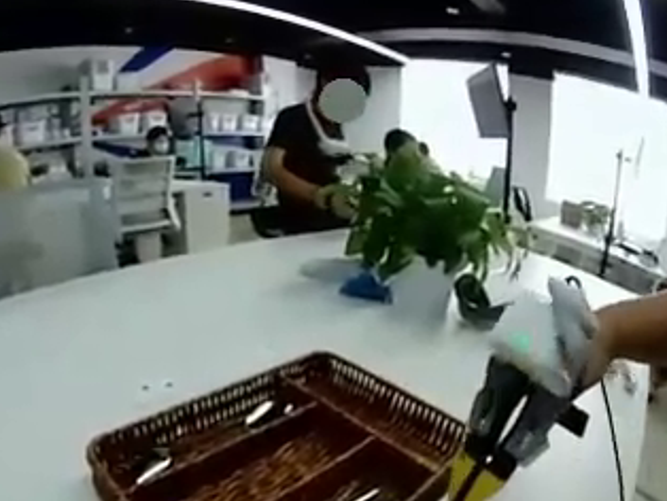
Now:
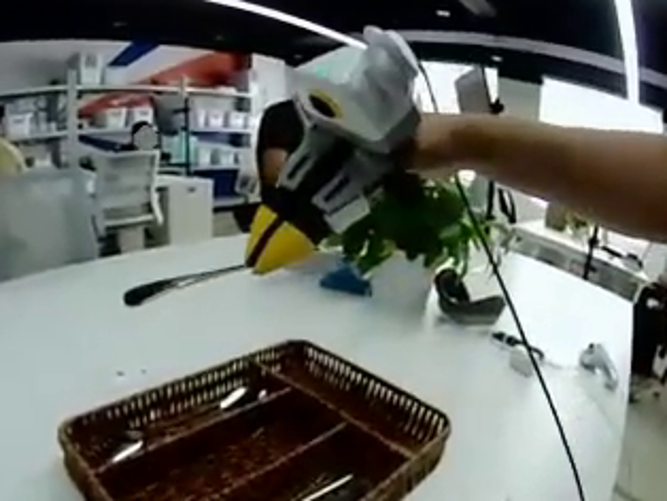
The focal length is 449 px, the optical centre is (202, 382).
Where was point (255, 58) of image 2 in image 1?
[267, 60]
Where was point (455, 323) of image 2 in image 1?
[475, 329]
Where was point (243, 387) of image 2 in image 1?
[269, 401]
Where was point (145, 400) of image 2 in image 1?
[172, 416]
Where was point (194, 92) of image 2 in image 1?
[207, 96]
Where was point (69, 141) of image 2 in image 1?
[83, 147]
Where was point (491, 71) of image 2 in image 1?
[502, 68]
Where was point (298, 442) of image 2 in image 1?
[325, 457]
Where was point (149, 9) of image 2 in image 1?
[159, 14]
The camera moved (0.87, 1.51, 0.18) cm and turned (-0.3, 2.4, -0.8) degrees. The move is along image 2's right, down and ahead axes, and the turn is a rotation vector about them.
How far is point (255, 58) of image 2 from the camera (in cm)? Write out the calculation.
Same point in image 1: (267, 60)
Lens distortion: too large to triangulate
Depth: about 455.2 cm
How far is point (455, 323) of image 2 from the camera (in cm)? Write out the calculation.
Same point in image 1: (475, 329)
Lens distortion: too large to triangulate
Depth: about 80.5 cm
